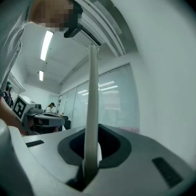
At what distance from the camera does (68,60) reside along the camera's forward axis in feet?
6.266

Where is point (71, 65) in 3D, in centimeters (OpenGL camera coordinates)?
(-114.3, 140.4, -215.9)

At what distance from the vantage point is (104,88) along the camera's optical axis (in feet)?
4.379

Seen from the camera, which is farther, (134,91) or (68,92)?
(68,92)

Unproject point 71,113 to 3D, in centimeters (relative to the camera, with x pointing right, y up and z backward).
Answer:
(-98.2, -57.4, -201.8)

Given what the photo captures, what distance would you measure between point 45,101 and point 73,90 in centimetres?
286.6

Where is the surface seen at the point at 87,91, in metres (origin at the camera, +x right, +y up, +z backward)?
(-0.307, 0.174, -1.661)

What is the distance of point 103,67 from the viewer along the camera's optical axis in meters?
1.452

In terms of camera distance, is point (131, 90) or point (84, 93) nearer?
point (131, 90)

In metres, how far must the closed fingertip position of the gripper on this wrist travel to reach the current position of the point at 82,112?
1.612

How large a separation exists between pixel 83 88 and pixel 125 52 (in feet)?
5.088

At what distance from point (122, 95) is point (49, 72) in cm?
384.5

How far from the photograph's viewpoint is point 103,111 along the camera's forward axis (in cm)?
121.1

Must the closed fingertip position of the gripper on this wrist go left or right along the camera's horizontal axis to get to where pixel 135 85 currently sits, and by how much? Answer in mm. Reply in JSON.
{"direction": "right", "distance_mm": 652}

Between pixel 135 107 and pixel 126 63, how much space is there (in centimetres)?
89.3

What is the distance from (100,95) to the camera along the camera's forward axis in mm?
1340

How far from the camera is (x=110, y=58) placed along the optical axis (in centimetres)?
135.4

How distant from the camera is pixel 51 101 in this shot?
3.511 meters

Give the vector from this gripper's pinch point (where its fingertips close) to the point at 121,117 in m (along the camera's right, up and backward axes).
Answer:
(0.421, -0.303, -0.851)

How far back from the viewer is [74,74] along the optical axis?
2725mm

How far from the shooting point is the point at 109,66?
1.324m

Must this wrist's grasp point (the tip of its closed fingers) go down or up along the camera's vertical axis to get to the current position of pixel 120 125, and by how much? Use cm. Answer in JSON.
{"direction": "down", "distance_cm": 43.1}

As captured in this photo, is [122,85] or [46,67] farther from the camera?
[46,67]

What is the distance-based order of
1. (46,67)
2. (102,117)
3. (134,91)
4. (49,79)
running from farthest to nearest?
(49,79) → (46,67) → (102,117) → (134,91)

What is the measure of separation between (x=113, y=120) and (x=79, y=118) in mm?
1041

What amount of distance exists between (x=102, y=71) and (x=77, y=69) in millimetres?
1748

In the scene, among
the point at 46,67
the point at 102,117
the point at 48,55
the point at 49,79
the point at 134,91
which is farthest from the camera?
the point at 49,79
